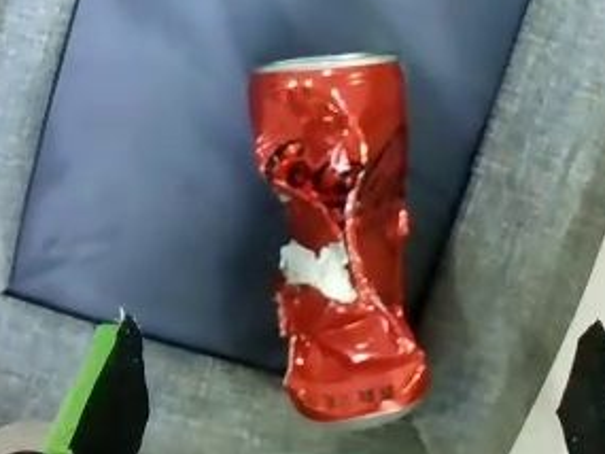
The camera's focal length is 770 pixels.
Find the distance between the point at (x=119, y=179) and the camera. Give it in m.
roughly 0.277 meters
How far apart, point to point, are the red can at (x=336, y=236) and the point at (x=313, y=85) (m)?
roughly 0.049 meters
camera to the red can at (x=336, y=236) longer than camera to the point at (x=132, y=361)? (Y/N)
Y
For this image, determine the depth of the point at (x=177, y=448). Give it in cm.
roughly 27.9 centimeters
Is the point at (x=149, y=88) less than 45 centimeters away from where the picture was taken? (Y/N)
Y
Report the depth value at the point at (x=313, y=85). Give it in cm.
roughly 22.7 centimeters
